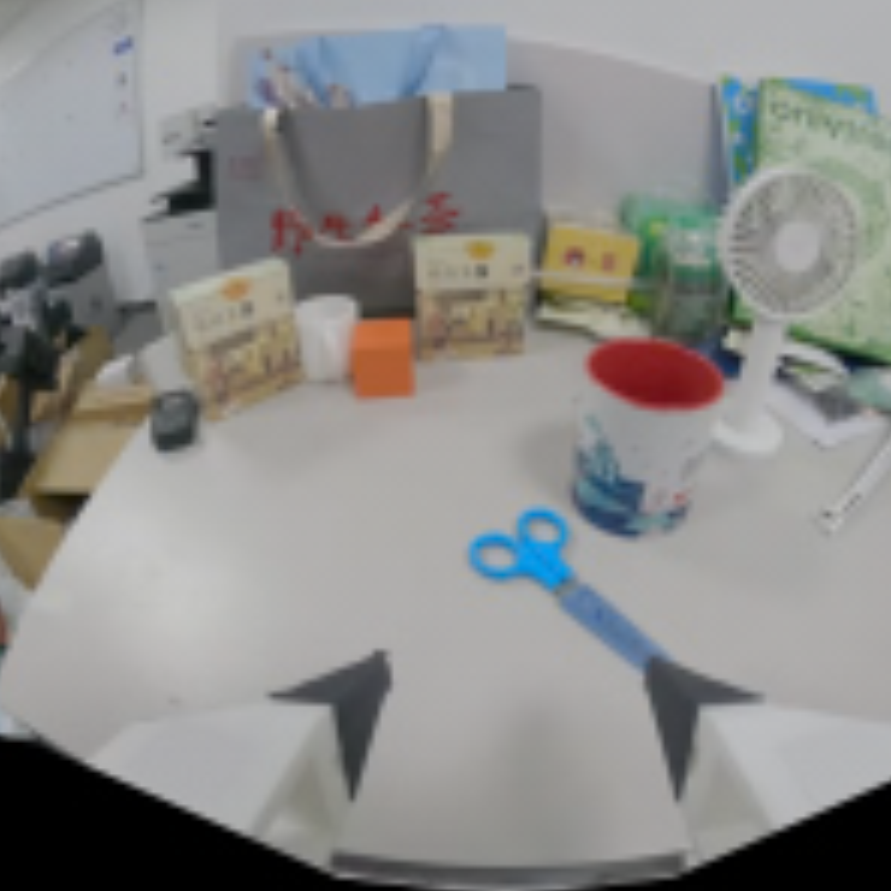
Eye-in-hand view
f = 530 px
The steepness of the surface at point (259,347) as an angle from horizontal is 87 deg.
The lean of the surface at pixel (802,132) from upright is 23 deg.
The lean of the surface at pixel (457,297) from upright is 2 deg.
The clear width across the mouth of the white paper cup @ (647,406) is 7.6 centimeters.
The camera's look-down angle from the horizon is 38 deg.
